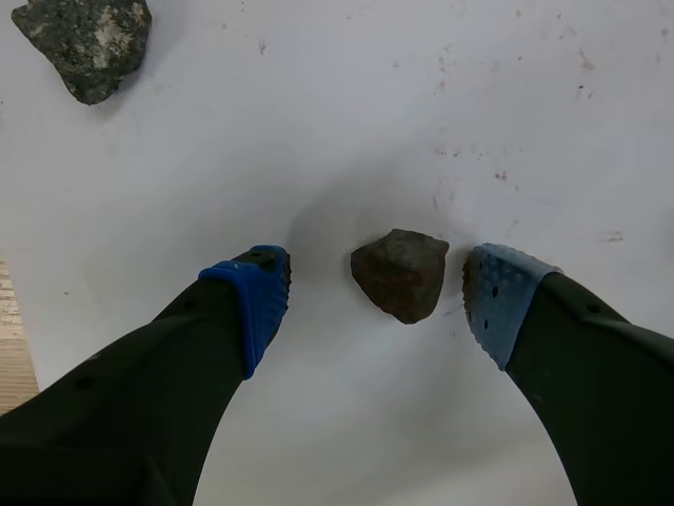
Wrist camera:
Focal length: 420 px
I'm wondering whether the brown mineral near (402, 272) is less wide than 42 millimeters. Yes.
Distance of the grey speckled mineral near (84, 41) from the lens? 85 millimeters.
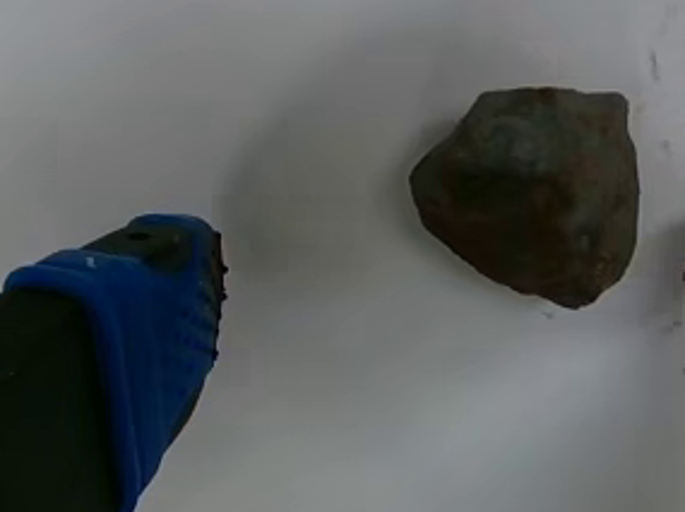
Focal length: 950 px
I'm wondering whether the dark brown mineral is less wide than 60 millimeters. Yes.
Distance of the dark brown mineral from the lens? 99 millimeters.
